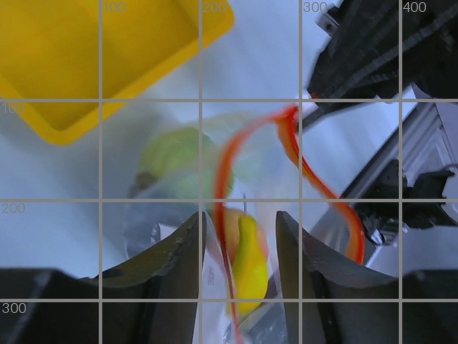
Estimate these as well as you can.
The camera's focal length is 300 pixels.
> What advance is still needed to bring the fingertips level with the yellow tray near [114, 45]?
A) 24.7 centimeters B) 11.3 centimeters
A
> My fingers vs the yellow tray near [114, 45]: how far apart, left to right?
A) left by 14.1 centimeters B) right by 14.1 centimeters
A
